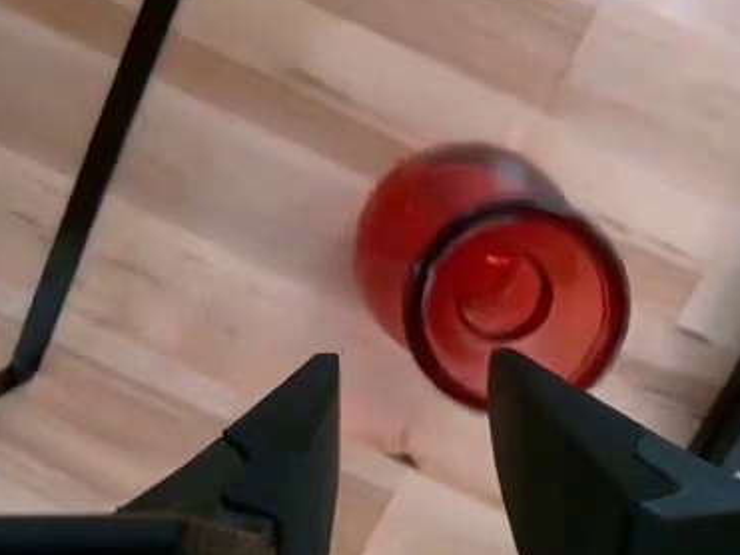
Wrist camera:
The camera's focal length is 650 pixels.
- where's the red vase at (x=489, y=270) from the tool tip, lateral vertical and depth
Use mm. Count right and up and forward as positive.
= (18, 8, 32)
